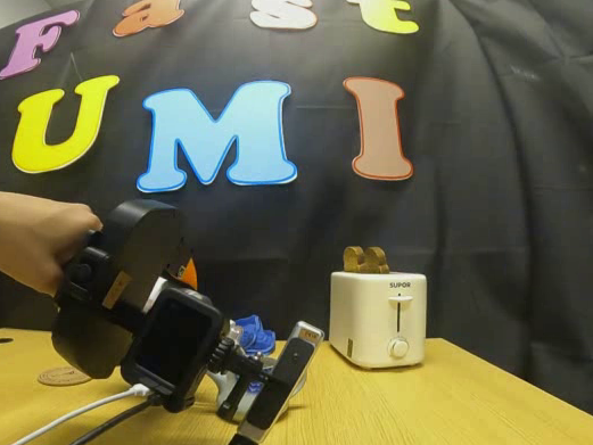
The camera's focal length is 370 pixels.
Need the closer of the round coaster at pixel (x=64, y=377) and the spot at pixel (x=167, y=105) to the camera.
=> round coaster at pixel (x=64, y=377)
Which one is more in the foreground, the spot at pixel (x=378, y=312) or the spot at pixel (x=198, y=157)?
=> spot at pixel (x=378, y=312)
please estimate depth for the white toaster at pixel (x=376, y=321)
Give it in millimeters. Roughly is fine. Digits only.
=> 522
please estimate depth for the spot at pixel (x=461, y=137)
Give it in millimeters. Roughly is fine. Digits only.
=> 850
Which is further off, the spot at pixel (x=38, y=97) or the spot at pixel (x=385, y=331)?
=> spot at pixel (x=38, y=97)
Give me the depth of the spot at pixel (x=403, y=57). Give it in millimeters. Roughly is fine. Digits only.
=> 881
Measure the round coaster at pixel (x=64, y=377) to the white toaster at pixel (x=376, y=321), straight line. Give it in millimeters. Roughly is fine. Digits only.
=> 492
